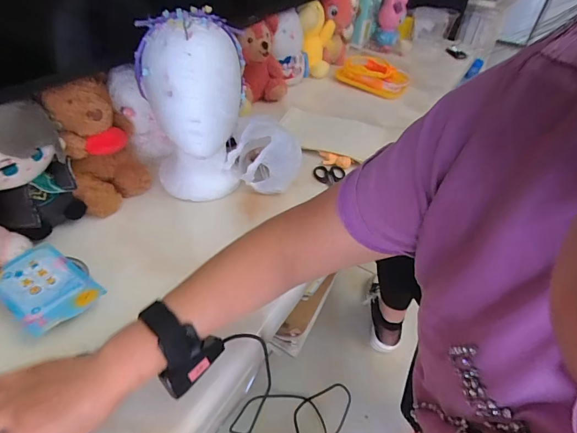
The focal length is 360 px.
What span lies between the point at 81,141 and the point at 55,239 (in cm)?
15.5

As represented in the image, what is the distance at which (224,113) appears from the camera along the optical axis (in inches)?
21.66

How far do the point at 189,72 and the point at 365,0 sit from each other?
945 mm

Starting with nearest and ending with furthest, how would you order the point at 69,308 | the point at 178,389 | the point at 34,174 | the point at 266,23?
the point at 178,389 → the point at 69,308 → the point at 34,174 → the point at 266,23

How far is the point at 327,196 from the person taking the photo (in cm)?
35.7

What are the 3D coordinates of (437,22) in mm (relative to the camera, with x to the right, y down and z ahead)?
(531, -696, 1311)

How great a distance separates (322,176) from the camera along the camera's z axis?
744 mm

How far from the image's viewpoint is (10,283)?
1.525ft

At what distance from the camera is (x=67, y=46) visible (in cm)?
58.7

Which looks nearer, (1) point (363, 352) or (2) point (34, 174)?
(2) point (34, 174)

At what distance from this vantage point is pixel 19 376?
335mm

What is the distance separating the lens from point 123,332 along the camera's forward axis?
347mm

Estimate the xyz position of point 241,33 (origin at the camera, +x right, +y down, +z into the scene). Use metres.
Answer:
(-0.101, -0.389, 0.765)

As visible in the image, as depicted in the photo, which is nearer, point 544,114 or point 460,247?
point 544,114

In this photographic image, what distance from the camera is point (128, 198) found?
2.092ft

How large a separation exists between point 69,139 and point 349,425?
0.82 m

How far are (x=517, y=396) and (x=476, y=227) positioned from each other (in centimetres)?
11.9

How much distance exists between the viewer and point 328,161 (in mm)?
773

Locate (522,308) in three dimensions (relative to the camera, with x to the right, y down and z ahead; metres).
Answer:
(0.138, 0.055, 0.218)

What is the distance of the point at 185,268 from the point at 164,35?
332 mm

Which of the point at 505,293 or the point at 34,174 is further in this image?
the point at 34,174

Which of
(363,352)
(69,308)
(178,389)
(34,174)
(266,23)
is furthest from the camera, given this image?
(363,352)

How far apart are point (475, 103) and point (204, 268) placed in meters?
0.28
